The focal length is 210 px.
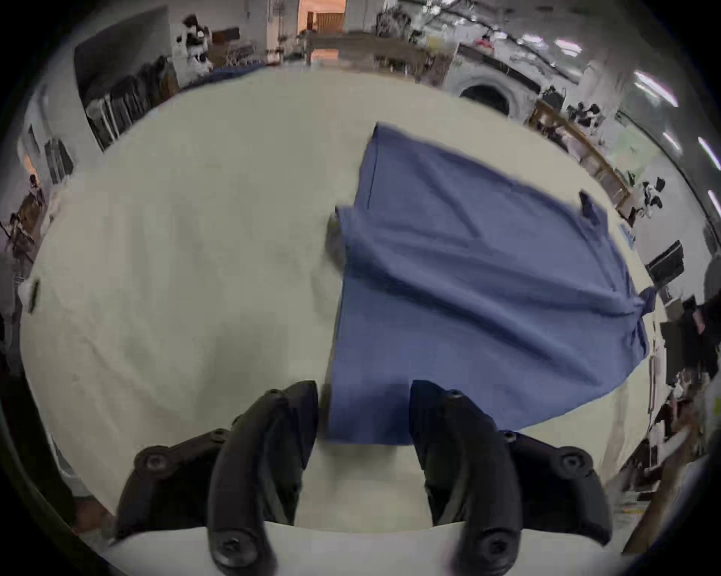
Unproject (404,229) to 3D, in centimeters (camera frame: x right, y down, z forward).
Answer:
(3.7, -5.0, 17.4)

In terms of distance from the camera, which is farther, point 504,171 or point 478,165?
point 504,171

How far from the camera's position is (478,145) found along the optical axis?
0.29 metres

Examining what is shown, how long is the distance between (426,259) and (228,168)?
0.719 ft

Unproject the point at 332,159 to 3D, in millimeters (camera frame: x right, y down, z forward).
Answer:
(-30, -134, 196)

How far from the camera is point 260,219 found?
15.3 centimetres

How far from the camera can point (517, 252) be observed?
0.19m

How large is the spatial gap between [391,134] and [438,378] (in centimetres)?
26.8

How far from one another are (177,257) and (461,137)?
43.7cm

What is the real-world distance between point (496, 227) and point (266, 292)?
0.23 m

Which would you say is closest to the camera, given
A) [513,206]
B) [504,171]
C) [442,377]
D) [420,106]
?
[442,377]

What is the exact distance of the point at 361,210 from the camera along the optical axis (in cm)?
17.2

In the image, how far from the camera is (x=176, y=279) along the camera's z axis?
0.12 m

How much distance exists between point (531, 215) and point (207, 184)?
0.39 m

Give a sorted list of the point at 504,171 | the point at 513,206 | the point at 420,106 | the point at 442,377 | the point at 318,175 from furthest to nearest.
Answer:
1. the point at 420,106
2. the point at 504,171
3. the point at 513,206
4. the point at 318,175
5. the point at 442,377

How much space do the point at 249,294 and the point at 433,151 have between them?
0.829ft

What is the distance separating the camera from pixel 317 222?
0.16 metres

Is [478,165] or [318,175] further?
[478,165]

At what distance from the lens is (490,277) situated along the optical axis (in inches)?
6.95

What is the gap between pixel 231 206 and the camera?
155 millimetres

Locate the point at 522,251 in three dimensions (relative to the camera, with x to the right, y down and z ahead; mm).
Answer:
(182, -42, 194)

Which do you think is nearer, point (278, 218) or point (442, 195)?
point (278, 218)

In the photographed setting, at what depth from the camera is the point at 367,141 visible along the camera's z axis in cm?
22.5
